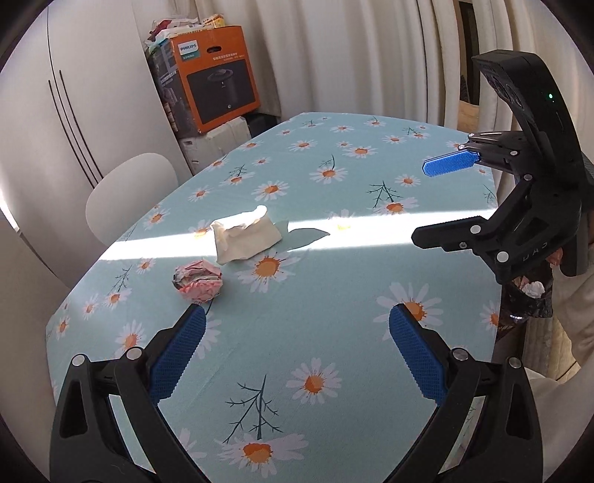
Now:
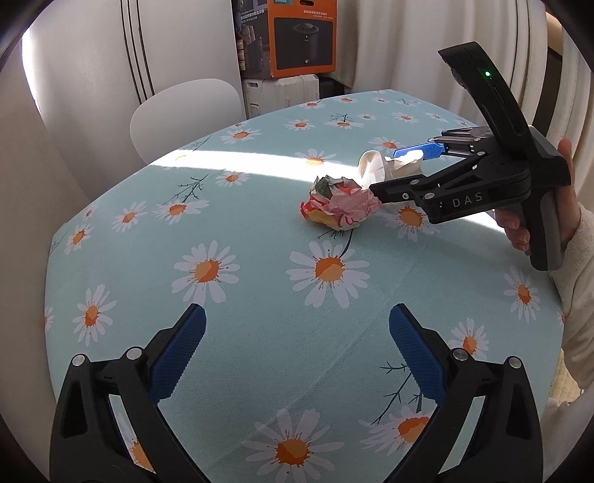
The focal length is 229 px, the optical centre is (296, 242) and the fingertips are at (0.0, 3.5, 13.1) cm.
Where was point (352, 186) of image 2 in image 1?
[191, 279]
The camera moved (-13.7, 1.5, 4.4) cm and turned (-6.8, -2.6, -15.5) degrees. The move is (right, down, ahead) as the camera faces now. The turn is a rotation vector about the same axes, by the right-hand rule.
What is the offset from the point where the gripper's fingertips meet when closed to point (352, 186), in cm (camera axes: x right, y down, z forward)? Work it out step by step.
Match in image 1: (191, 279)
Lens distortion: too large to triangulate
Depth by eye ≈ 17.0 cm
Right of the camera ≈ 4.4 cm
Down from the camera ≈ -4.3 cm
Offset = (right, down, depth) − fingertips = (4.4, -4.3, 17.0) − (0.0, 3.5, 13.1) = (4.4, -7.8, 3.9) cm
Between the fingers? no
